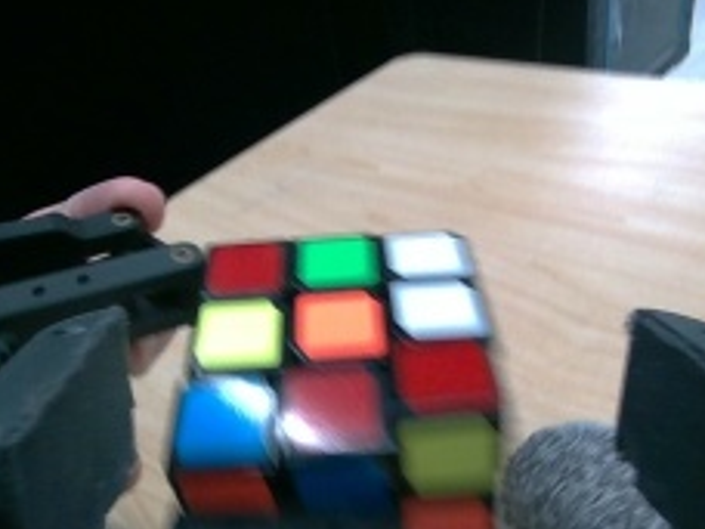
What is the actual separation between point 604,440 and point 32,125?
848 millimetres

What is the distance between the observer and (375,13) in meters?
1.48

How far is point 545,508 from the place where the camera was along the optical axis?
21.5 cm

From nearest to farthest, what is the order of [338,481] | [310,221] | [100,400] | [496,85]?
[100,400] → [338,481] → [310,221] → [496,85]

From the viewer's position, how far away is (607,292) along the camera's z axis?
1.115ft

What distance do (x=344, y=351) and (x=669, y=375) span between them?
0.182 feet

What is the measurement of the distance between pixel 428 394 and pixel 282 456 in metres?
0.03

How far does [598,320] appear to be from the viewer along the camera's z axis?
325 millimetres

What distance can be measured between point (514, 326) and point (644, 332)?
0.828 feet

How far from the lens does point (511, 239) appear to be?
39.2 centimetres

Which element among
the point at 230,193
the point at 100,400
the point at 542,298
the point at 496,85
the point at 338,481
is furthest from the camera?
the point at 496,85

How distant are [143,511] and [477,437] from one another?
218 mm

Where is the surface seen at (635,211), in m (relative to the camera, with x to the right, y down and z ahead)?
(0.159, -0.029, 0.390)

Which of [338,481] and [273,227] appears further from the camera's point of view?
[273,227]

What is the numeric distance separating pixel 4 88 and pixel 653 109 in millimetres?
745

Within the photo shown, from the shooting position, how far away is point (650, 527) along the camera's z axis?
0.626 ft

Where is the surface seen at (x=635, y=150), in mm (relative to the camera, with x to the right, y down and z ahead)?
(181, -73, 445)

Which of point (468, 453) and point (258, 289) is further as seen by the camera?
point (258, 289)

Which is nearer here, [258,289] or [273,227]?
[258,289]

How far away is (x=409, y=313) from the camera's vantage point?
0.413ft

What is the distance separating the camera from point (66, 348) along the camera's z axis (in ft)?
0.26

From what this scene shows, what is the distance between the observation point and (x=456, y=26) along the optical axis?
1.43m

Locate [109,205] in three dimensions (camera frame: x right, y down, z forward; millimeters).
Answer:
(-64, -15, 175)
